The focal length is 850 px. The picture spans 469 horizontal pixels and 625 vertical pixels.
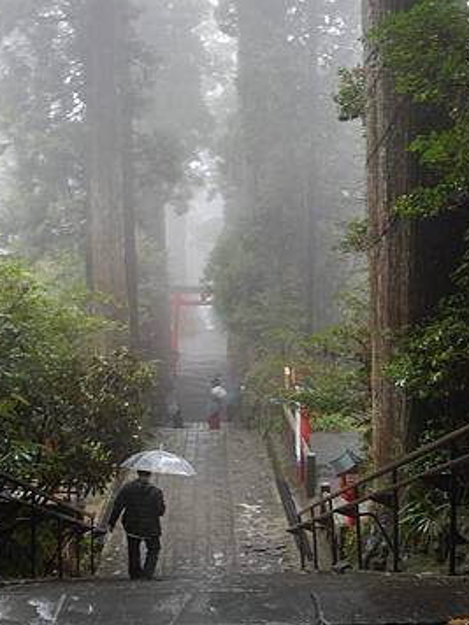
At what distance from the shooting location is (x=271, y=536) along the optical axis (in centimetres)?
1171

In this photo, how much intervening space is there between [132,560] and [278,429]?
30.9 ft

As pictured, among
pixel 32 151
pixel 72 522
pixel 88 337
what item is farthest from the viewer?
pixel 32 151

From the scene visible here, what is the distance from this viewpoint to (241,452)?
16.9 m

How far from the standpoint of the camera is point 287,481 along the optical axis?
14.1 meters

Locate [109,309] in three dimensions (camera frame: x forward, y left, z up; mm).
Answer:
(17465, 2538, 63)

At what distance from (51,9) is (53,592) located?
17542 millimetres

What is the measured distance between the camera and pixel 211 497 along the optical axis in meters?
13.5

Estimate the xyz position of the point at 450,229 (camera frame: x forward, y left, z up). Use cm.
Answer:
(704, -180, 70)

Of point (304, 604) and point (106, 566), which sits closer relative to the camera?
point (304, 604)

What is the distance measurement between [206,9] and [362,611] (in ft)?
92.1

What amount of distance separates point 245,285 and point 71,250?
4766mm

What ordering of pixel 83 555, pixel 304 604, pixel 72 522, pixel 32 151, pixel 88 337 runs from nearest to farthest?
pixel 304 604, pixel 72 522, pixel 83 555, pixel 88 337, pixel 32 151

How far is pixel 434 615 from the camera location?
366 centimetres

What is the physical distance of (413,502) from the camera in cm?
698

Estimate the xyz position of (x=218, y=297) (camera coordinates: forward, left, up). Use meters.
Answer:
(23.50, 0.43, 0.42)

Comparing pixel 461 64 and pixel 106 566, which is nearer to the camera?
pixel 461 64

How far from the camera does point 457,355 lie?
20.1 feet

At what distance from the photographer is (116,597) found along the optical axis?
412 cm

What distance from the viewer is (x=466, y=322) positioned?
6.53 m

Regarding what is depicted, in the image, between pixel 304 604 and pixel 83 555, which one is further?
pixel 83 555

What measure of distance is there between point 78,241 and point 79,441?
1153cm

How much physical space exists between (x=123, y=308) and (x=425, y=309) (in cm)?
1087
